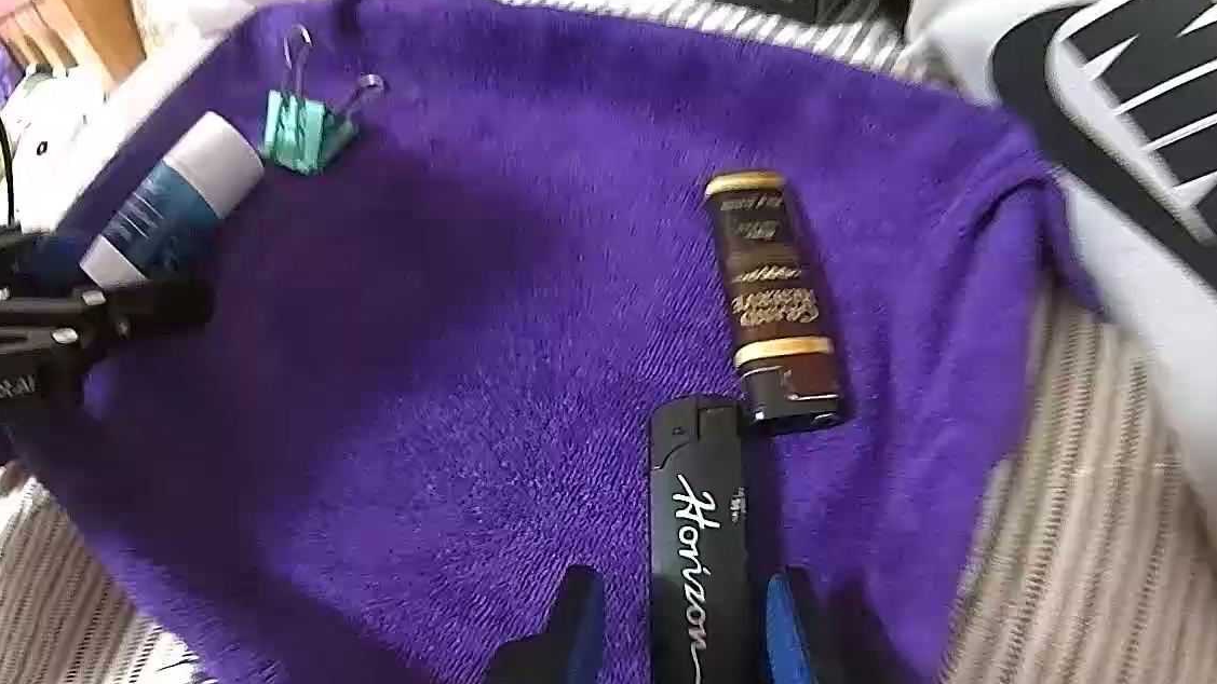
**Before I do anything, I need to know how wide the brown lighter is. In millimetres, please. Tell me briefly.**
It's about 23 mm across.

